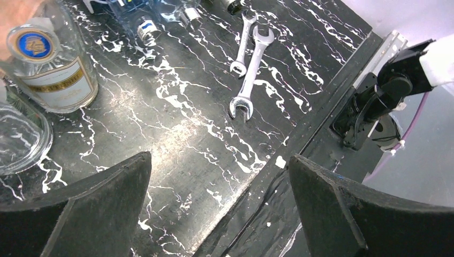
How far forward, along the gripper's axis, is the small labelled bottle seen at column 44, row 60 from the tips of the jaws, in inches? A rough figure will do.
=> Roughly 5 in ahead of the tips.
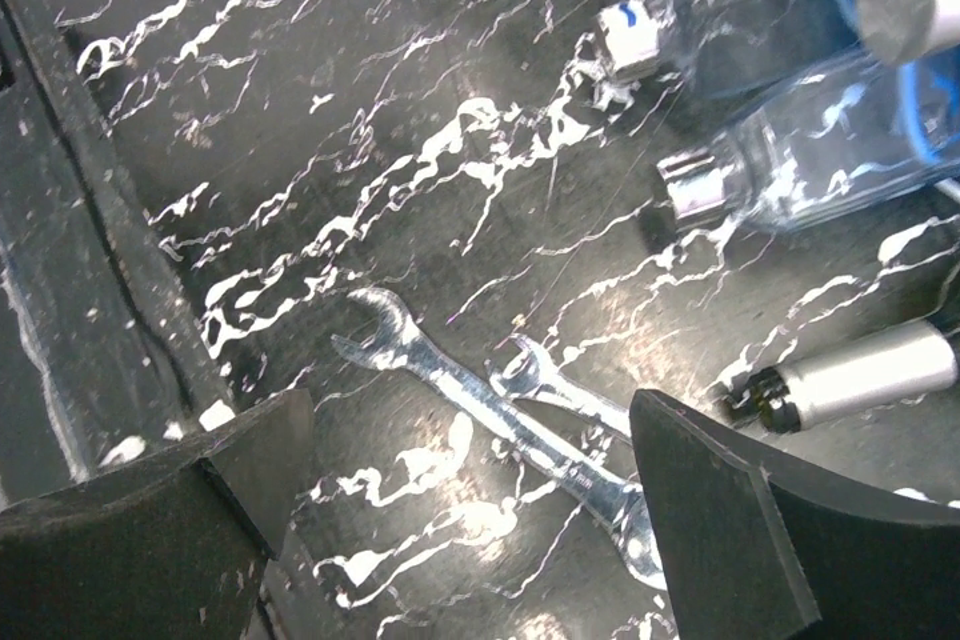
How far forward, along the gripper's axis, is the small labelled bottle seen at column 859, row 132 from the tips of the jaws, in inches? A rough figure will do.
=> Roughly 5 in ahead of the tips.
